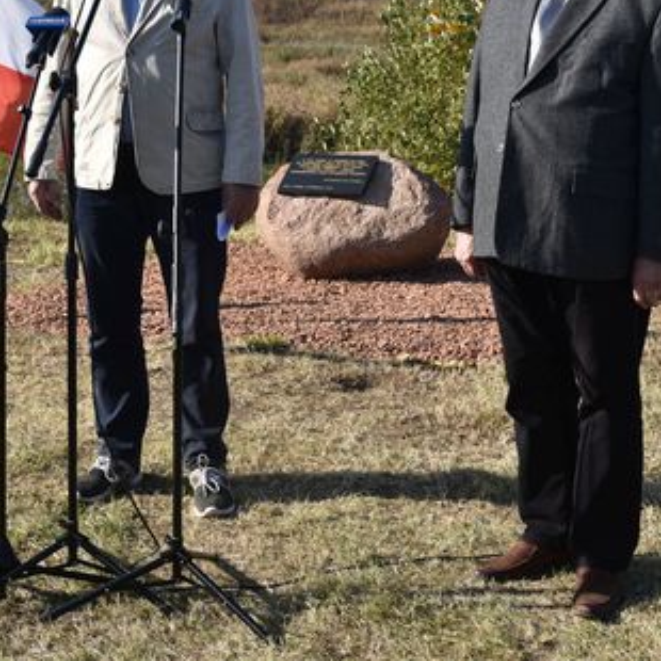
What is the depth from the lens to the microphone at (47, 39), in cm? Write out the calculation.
Edge pixels: (65, 10), (26, 68)
Actual size across the view ≈ 18.4 cm
Apparent size = √((65 − 26)² + (68 − 10)²) = 70 px
Focal length ≈ 1310 px
Depth = focal length × actual size / apparent size = 1310 × 18.4 / 70 = 344.3 cm
